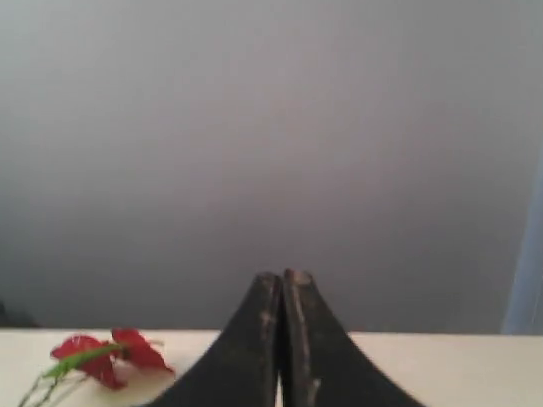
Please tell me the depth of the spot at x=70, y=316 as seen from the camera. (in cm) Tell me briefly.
About 110.9 cm.
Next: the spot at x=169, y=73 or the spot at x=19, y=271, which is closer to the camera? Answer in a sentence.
The spot at x=169, y=73 sits closer.
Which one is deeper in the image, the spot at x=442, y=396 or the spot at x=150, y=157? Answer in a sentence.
The spot at x=150, y=157 is the more distant one.
